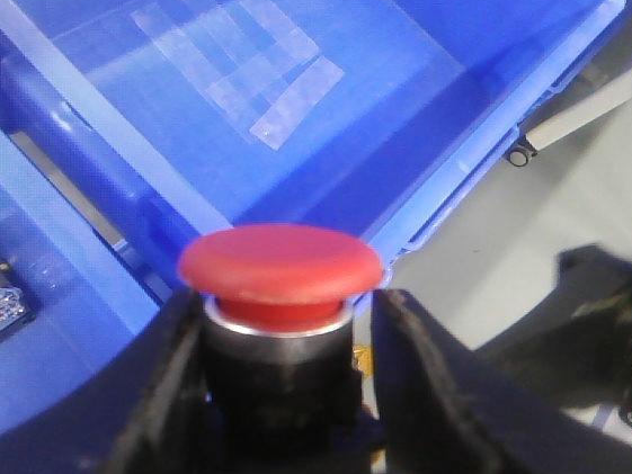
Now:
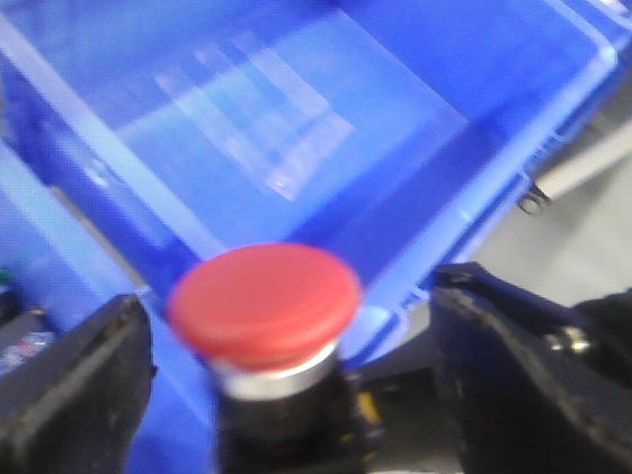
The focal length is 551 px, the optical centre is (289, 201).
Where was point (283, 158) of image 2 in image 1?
[269, 105]
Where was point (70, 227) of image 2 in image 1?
[33, 178]
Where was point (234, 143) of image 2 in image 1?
[218, 88]
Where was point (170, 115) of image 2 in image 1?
[148, 57]
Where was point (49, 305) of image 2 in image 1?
[14, 260]
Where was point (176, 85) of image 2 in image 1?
[155, 24]
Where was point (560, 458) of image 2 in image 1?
on the gripper
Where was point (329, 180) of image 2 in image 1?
[318, 130]
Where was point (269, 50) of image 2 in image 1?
out of view
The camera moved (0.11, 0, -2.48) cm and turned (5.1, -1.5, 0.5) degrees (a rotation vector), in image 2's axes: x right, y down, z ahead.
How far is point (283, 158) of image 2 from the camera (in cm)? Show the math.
Same point in image 1: (269, 105)
Lens distortion: small
Without the rotation = (269, 105) rotated by (-5.1, 1.5, -0.5) degrees = (283, 155)
Parallax in y = 155 − 158 = -3 px, too small to triangulate
Estimated depth ≈ 54.3 cm
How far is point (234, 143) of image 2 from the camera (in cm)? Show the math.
Same point in image 1: (218, 88)
Lens distortion: small
Without the rotation = (218, 88) rotated by (-5.1, 1.5, -0.5) degrees = (233, 139)
Parallax in y = 139 − 143 = -4 px, too small to triangulate
Estimated depth ≈ 53.5 cm
